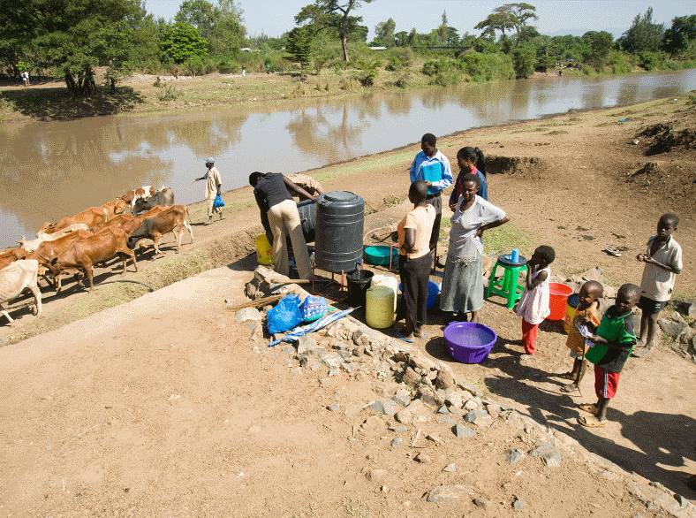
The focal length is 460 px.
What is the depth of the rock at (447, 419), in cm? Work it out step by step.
Opposite edges: (436, 416), (456, 422)
Physical span ≈ 17.8 cm
Span in the image = √((456 - 436)² + (422 - 416)²) = 21 px
Depth = focal length · physical span / span in the image = 460 · 17.8 / 21 = 389.9 cm
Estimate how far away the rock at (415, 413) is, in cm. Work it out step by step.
Opposite edges: (396, 413), (431, 413)
Physical span ≈ 30.1 cm
Span in the image = 431 - 396 = 35 px
Depth = focal length · physical span / span in the image = 460 · 30.1 / 35 = 395.6 cm
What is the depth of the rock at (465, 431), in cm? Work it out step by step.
Opposite edges: (453, 426), (474, 436)
Physical span ≈ 18.1 cm
Span in the image = √((474 - 453)² + (436 - 426)²) = 23 px
Depth = focal length · physical span / span in the image = 460 · 18.1 / 23 = 362.0 cm
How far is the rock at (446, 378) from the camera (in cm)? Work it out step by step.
Opposite edges: (444, 363), (444, 389)
Physical span ≈ 23.3 cm
Span in the image = 389 - 363 = 26 px
Depth = focal length · physical span / span in the image = 460 · 23.3 / 26 = 412.2 cm
